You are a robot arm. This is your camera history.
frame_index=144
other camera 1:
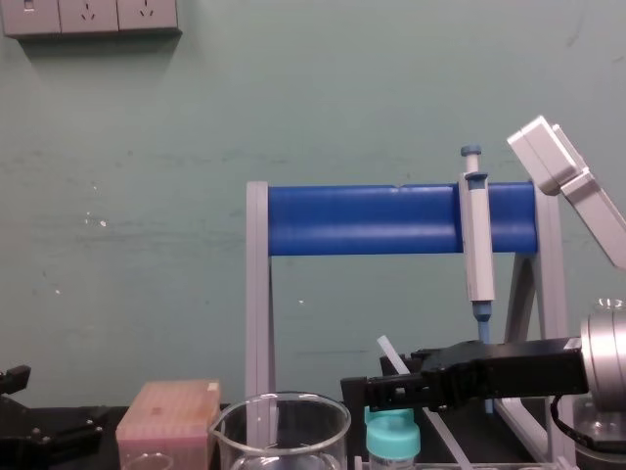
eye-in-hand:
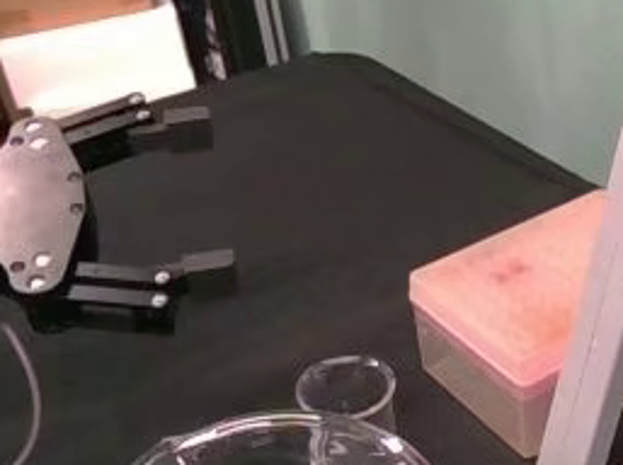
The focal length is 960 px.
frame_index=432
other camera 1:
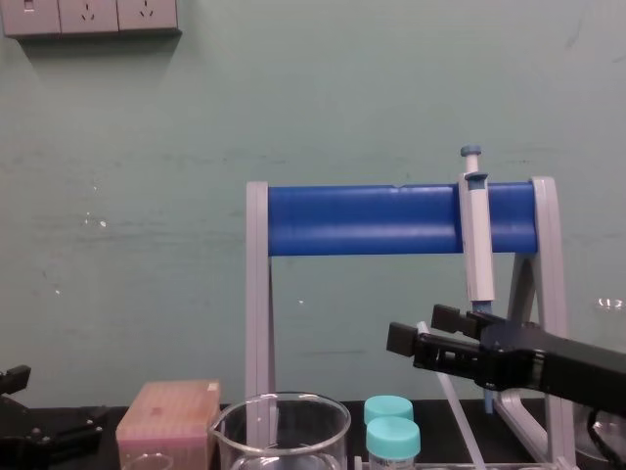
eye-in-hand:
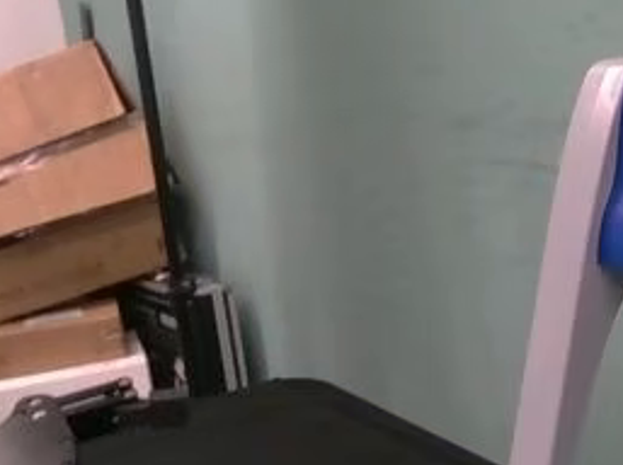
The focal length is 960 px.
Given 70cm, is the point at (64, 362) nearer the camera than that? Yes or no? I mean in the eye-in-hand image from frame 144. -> yes
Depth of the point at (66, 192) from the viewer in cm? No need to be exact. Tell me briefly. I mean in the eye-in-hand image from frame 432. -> Its depth is about 177cm.
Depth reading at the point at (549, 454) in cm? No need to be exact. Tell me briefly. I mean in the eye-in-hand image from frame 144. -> Close to 31cm.
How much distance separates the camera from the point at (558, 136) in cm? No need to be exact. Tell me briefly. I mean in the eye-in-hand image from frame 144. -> 106cm.
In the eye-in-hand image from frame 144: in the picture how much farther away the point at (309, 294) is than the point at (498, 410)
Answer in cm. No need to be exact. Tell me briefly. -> Approximately 12cm.
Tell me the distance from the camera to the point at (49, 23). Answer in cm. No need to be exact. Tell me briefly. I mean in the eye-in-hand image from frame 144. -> About 167cm.
